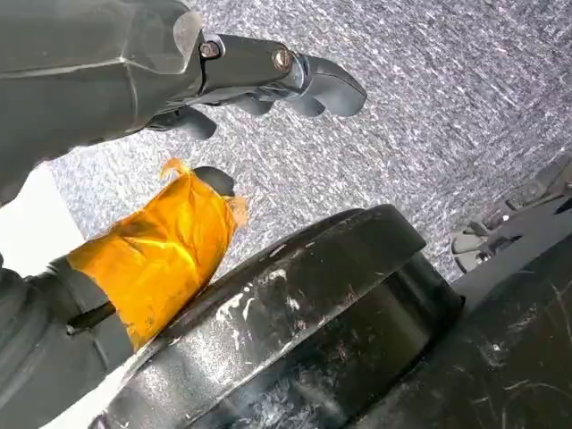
point (441,364) distance from lens = 8.2 centimetres
point (438,295) vs point (233,358) closest = Point (233,358)
depth at point (382,285) = 9.1 centimetres
point (438,295) to point (534,391) dist = 2.9 centimetres
line length point (138,409) to point (441,124) = 57.4 centimetres
measured depth of point (534,391) = 8.0 centimetres
measured depth of point (441,124) = 56.8 centimetres
point (233,358) / point (382,285) distance = 3.8 centimetres
